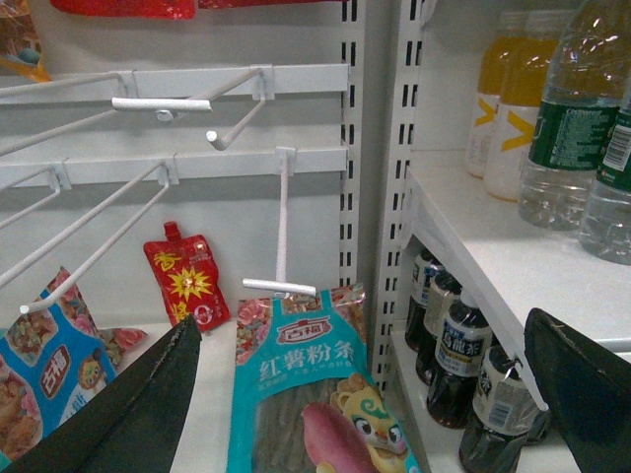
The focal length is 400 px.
The TCP must translate sideways to align with the teal snack bag at column 310, row 411, by 0.024 m to the left.
Projected onto the approach axis, the distance from the fingertips to the teal snack bag at column 310, row 411 comes to 0.198 m.
In the end effector frame, the vertical misalignment between the approach axis and the teal snack bag at column 310, row 411 is 0.295 m down.
